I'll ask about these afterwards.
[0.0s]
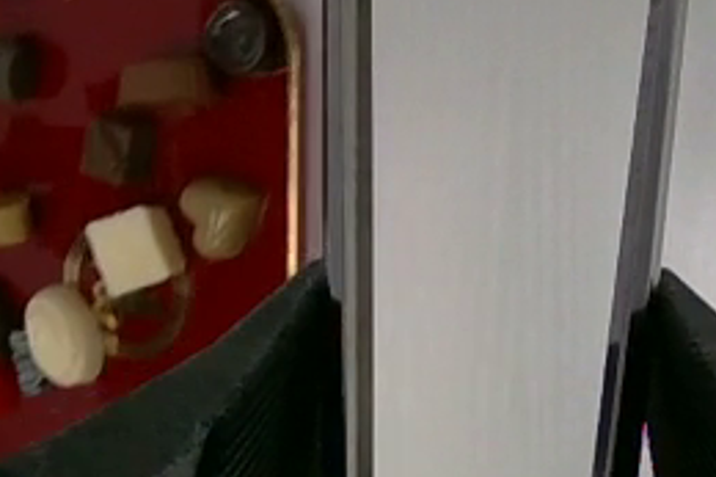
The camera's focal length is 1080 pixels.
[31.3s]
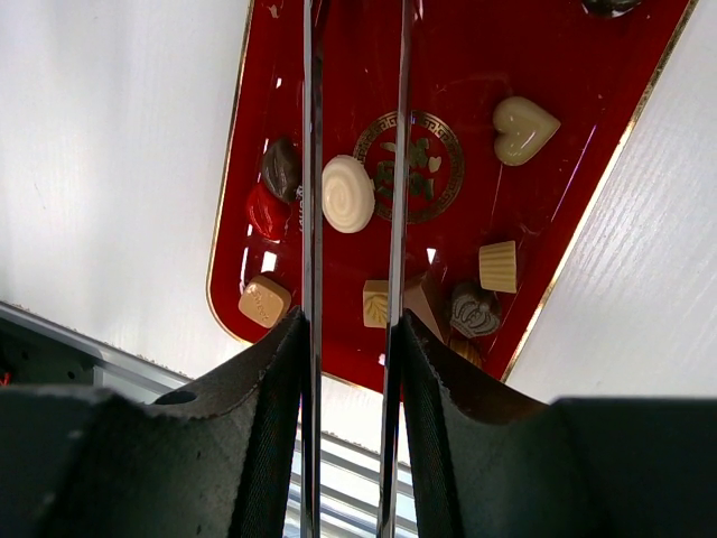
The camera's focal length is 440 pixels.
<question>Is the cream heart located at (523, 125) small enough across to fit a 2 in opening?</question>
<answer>Yes.</answer>
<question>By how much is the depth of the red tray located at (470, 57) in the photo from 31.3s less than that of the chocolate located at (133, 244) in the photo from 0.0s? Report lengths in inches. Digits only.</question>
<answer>7.3</answer>
